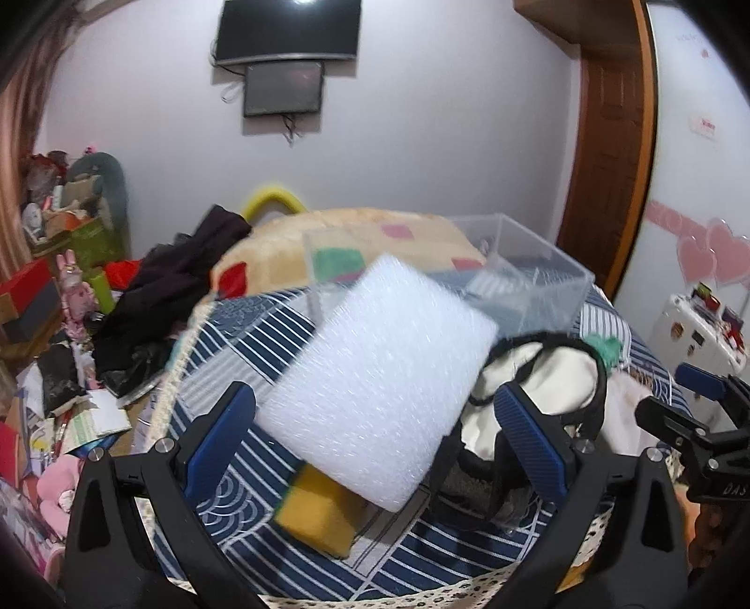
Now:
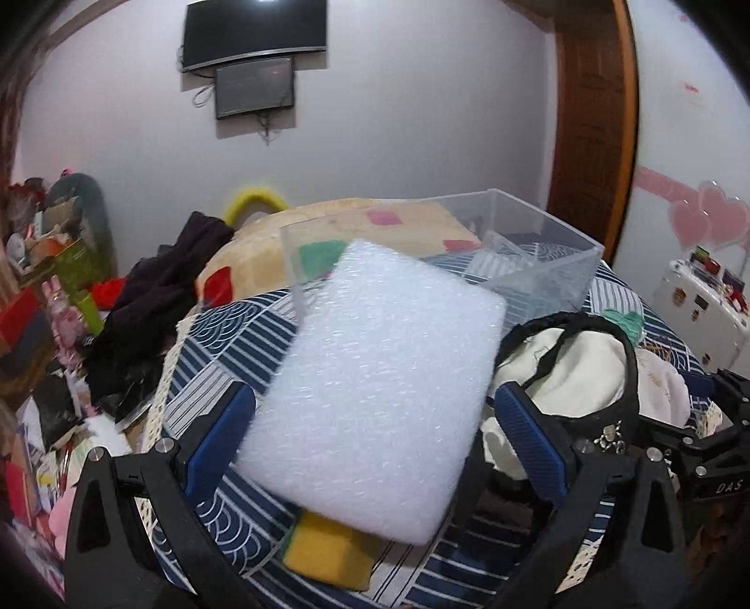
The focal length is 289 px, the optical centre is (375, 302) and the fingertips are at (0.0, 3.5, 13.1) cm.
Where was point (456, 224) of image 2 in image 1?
[465, 243]
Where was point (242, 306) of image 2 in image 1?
[258, 299]
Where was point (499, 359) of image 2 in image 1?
[484, 365]
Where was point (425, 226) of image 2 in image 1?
[435, 244]
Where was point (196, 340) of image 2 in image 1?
[214, 326]
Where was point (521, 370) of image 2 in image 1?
[501, 376]
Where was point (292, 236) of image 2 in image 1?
[310, 241]
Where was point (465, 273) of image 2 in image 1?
[466, 290]
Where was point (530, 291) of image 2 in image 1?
[525, 311]
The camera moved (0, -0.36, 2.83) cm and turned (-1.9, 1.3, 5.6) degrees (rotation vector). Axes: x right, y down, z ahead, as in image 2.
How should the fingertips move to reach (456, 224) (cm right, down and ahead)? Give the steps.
Same point in image 1: (465, 243)
Lens distortion: small
Corrected for the turn = (465, 243) rotated by (1.9, -1.3, -5.6) degrees = (452, 225)
Disparity in x = 452 - 456 = -4 px, too small to triangulate
Depth ≈ 31.3 cm
Right of the camera ≈ 9.2 cm
Down from the camera ≈ -8.9 cm
Offset = (right, down, depth) - fingertips = (9.2, -8.9, 31.3) - (0.0, 3.5, 13.1) = (9.2, -12.4, 18.2) cm
Between the fingers? no
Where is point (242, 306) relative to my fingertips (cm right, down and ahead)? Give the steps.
Same point in image 1: (258, 299)
Lens distortion: small
Corrected for the turn = (258, 299) rotated by (1.9, -1.3, -5.6) degrees = (250, 301)
Disparity in x = 250 - 242 = 8 px, too small to triangulate
Depth ≈ 27.7 cm
Right of the camera ≈ -13.8 cm
Down from the camera ≈ 0.4 cm
Offset = (right, down, depth) - fingertips = (-13.8, 0.4, 27.7) - (0.0, 3.5, 13.1) = (-13.8, -3.1, 14.6) cm
Between the fingers? no
